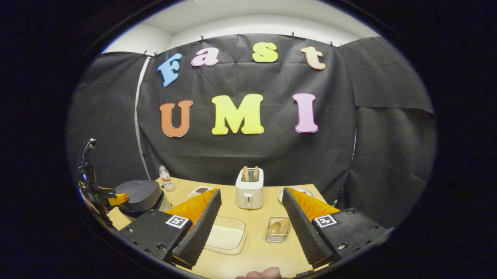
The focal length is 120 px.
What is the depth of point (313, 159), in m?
0.808
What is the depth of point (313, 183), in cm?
82.5
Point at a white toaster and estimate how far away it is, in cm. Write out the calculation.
Position in the image: (249, 189)
Opposite edges: (236, 188), (262, 188)
Apparent size = 262 - 236 = 26 px
Real size ~ 11.1 cm
Distance = focal length * real size / apparent size = 120 * 11.1 / 26 = 51.2 cm
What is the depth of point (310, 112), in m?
0.786
